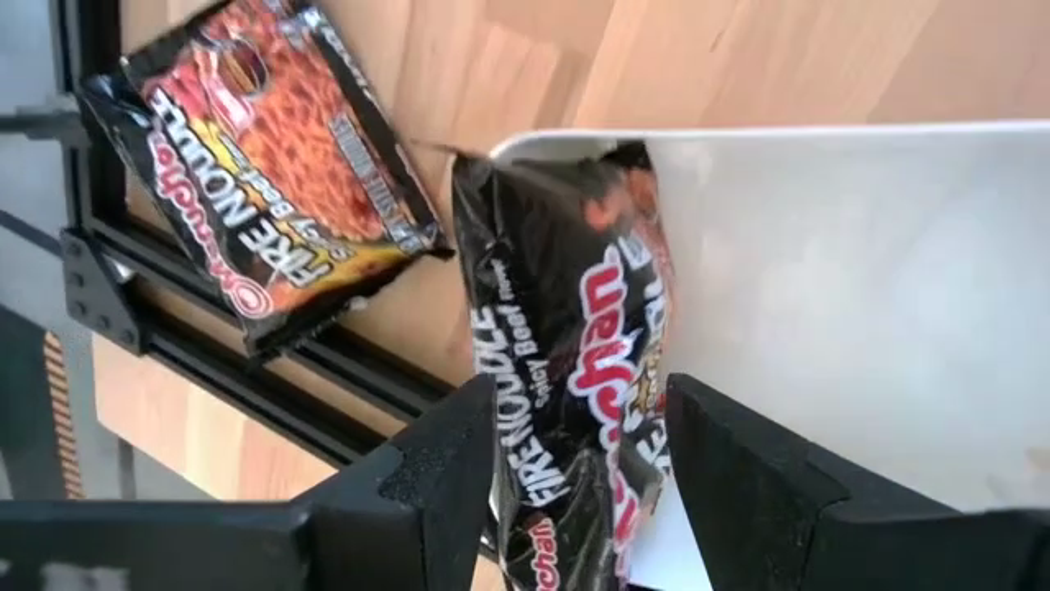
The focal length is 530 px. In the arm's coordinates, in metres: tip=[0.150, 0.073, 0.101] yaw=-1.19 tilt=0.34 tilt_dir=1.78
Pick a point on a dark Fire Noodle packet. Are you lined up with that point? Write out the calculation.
Dark Fire Noodle packet: pixel (565, 361)
Spot straight below the gripper: (593, 368)
Error right in the picture: about -0.006 m
Error up in the picture: about 0.002 m
Picture right, in the arm's axes = (cos(yaw), sin(yaw)) = (cos(-1.19), sin(-1.19)) = (0.372, -0.928)
Picture up, in the arm's axes = (-sin(yaw), cos(yaw)) = (0.928, 0.372)
Move = error right * picture right + error up * picture up = -0.006 * (0.372, -0.928) + 0.002 * (0.928, 0.372) = (0.000, 0.006) m
Goal = tip + move = (0.150, 0.073) + (0.000, 0.006) = (0.150, 0.079) m
Length of the move = sqrt(0.000^2 + 0.006^2) = 0.006 m
Lined up (within 0.02 m)? 0.006 < 0.02, so yes
